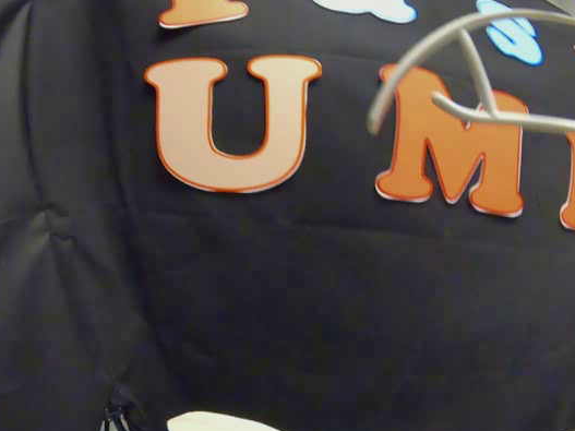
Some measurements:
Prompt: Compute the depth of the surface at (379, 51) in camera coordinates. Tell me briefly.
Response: The depth is 67.8 cm.

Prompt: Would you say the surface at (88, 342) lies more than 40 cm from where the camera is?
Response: yes

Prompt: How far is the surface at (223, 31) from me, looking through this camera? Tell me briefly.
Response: 66.6 cm, roughly.

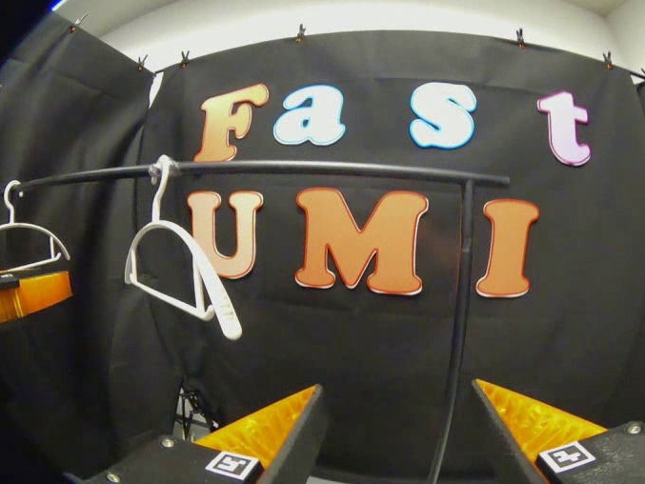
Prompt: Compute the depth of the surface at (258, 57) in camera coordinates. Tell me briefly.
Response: The depth is 99.5 cm.

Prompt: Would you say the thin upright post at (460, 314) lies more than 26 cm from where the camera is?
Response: yes

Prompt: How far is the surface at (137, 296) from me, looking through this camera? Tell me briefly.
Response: 104.0 cm, roughly.

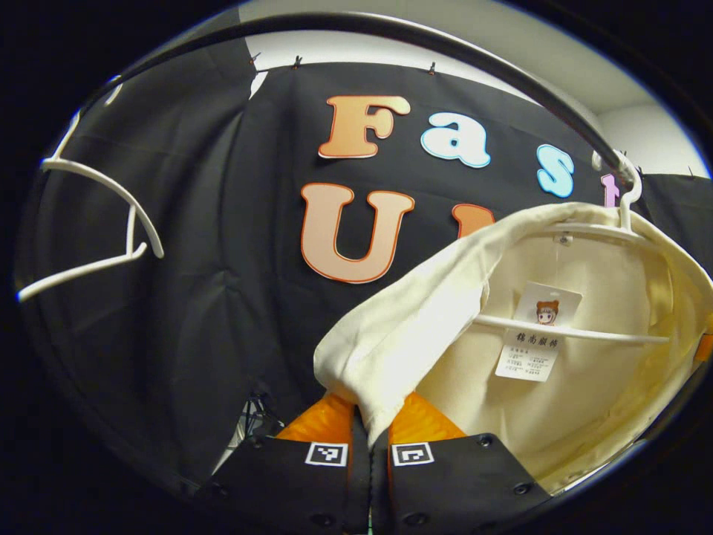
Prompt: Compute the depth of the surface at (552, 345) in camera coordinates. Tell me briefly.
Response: The depth is 13.5 cm.

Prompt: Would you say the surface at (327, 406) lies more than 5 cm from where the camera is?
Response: yes

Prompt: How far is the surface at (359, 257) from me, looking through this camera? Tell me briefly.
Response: 75.8 cm, roughly.

